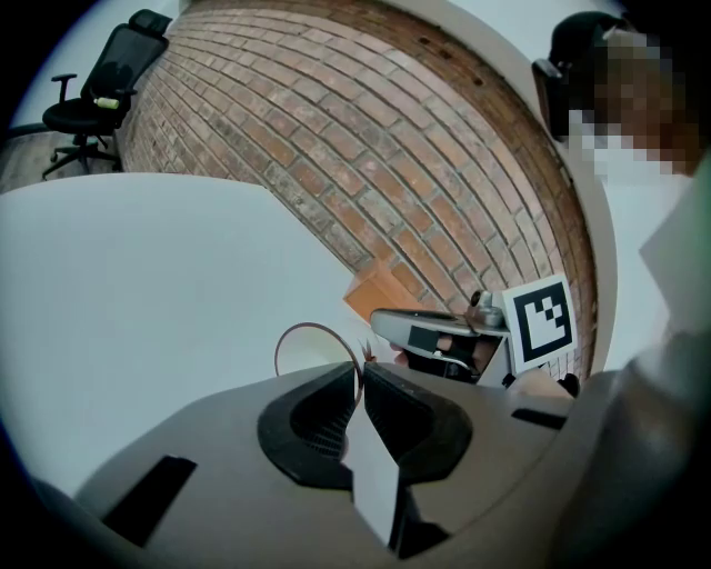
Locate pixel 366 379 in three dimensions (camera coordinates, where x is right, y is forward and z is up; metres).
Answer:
(0.005, 0.102, -0.064)

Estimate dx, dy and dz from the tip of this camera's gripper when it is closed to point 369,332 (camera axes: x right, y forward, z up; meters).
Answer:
(0.012, 0.187, -0.037)

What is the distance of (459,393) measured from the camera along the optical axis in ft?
0.188

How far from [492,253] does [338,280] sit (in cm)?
39.5

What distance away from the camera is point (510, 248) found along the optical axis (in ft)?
1.150

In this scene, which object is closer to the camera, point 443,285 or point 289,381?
point 289,381

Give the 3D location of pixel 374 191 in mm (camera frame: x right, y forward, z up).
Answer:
(38, 356, 210)

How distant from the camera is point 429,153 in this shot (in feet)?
1.011

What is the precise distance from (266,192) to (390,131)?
32.8 centimetres

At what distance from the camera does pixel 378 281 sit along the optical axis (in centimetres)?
29.9

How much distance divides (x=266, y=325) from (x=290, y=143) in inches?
17.17

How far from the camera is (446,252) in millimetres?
382

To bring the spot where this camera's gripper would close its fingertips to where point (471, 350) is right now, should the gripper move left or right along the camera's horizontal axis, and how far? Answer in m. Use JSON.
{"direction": "right", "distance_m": 0.088}

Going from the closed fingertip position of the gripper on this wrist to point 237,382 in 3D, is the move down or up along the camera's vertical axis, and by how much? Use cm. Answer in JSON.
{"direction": "down", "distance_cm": 2.2}

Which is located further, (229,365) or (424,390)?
(229,365)

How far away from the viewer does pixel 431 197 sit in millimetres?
343

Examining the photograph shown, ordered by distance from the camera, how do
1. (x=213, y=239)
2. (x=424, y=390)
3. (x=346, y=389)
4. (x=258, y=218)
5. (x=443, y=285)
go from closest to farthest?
(x=424, y=390), (x=346, y=389), (x=213, y=239), (x=258, y=218), (x=443, y=285)

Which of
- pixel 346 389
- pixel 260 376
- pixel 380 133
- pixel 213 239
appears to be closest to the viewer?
pixel 346 389

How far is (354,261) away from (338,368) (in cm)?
34.0

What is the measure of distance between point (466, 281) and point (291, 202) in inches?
19.51

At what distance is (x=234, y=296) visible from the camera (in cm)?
14.7

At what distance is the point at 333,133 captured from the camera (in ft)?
1.036

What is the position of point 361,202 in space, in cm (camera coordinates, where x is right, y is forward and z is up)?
(0.7, 36.8, 18.7)

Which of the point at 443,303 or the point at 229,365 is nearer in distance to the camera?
the point at 229,365

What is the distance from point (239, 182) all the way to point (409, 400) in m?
0.448

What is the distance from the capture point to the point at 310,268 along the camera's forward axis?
295mm

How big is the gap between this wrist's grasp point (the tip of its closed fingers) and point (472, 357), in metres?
0.092
